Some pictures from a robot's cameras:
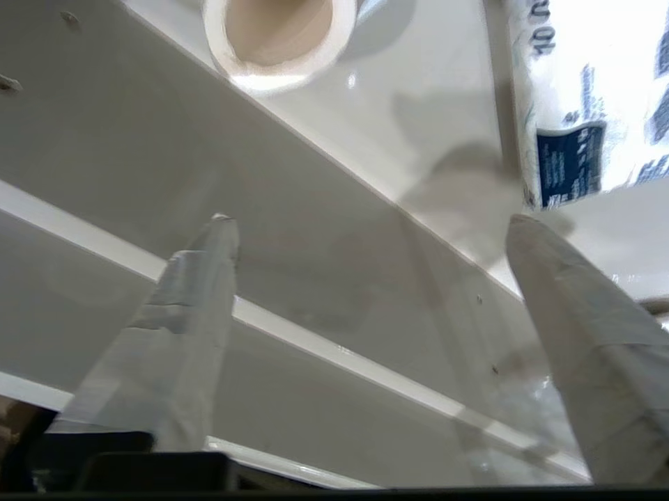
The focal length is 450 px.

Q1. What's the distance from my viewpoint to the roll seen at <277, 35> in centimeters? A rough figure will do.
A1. Approx. 18 cm

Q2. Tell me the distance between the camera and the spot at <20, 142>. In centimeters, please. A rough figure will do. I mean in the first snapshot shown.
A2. Approx. 17 cm

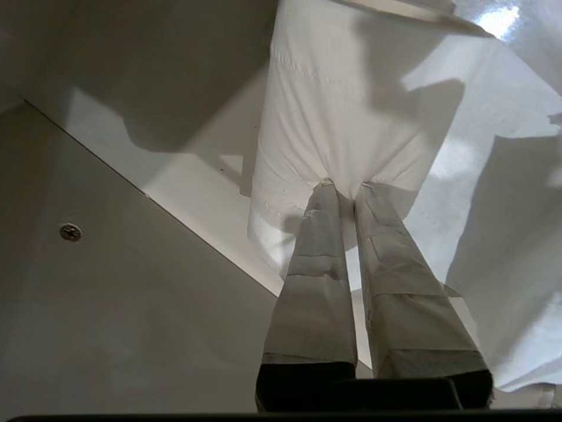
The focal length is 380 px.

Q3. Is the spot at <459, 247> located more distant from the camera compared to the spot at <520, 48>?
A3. Yes

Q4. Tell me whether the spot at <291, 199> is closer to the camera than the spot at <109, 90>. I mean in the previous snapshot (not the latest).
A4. No

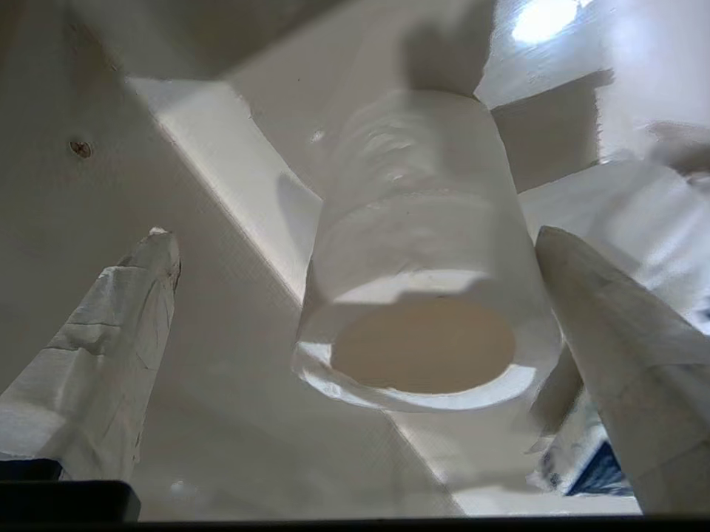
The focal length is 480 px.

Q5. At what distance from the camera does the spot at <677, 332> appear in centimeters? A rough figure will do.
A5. Approx. 9 cm

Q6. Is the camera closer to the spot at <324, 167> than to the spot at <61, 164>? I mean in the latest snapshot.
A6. No

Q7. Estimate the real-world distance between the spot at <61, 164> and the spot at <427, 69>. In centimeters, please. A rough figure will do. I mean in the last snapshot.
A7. Approx. 12 cm

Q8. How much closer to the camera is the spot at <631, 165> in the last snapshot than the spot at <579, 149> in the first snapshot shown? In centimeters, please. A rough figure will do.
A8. 8 cm

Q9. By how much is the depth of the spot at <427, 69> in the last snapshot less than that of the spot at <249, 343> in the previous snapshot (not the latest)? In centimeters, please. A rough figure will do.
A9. 3 cm

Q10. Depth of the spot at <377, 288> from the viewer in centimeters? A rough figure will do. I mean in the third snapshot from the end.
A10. Approx. 28 cm

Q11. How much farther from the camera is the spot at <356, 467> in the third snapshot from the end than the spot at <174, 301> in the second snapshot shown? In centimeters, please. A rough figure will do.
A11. 3 cm

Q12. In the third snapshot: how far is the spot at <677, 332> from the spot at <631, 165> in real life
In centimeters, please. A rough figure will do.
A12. Approx. 11 cm

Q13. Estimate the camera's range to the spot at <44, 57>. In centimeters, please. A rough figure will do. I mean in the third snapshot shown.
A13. Approx. 14 cm

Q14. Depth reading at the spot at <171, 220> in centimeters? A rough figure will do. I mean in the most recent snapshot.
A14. Approx. 18 cm

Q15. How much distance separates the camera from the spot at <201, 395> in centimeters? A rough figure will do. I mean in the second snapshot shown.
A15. Approx. 16 cm

